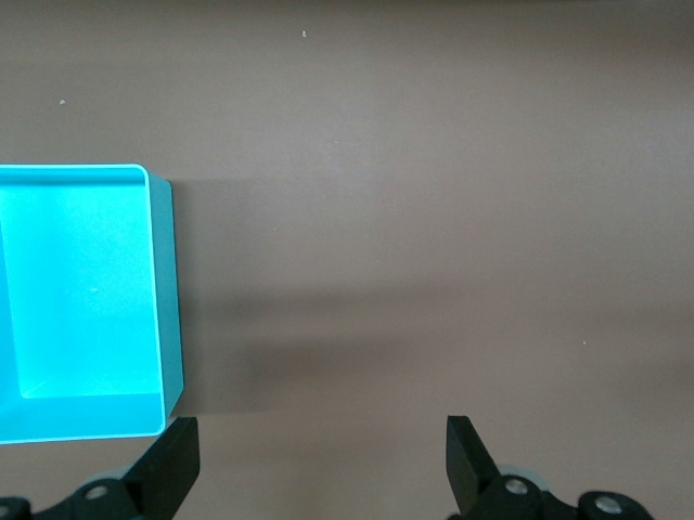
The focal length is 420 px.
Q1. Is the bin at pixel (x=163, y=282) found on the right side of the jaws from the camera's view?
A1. no

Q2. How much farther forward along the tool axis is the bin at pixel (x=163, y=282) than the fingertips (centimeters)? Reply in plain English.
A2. The remaining forward travel before the fingers are even with the bin at pixel (x=163, y=282) is 35.2 centimeters.

